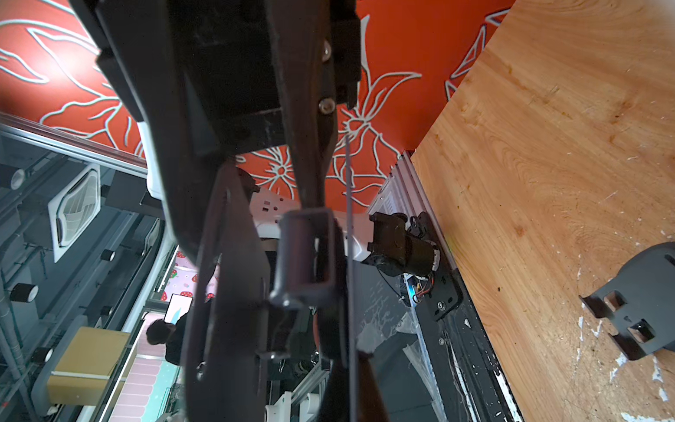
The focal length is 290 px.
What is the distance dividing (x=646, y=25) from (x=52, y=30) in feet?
3.080

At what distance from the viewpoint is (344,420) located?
2.69 inches

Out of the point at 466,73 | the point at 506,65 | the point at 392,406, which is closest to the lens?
the point at 506,65

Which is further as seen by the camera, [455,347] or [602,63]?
[455,347]

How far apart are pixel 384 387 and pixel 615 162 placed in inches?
19.98

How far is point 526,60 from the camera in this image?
0.459 meters

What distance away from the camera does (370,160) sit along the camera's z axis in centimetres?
77.8

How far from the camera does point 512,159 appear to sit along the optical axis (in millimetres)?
434

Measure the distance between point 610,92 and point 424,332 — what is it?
0.414m

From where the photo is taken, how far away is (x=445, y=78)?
652mm

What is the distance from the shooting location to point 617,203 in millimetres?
296

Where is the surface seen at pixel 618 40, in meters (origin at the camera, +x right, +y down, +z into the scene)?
(0.345, -0.195, 0.335)

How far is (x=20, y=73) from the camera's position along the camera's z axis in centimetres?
61.8

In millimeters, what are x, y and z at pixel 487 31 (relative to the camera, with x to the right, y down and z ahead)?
(320, -356, 594)

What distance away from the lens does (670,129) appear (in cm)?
27.0

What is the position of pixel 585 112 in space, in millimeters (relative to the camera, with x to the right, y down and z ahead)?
(314, -115, 349)

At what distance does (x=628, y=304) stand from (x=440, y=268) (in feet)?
0.892

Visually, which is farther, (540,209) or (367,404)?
(540,209)

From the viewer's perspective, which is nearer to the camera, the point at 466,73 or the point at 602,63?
the point at 602,63

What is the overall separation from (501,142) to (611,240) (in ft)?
0.710

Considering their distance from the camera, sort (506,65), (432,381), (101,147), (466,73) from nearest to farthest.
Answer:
(432,381) → (506,65) → (466,73) → (101,147)

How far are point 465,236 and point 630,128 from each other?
9.54 inches

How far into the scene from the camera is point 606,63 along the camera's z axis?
0.341 m
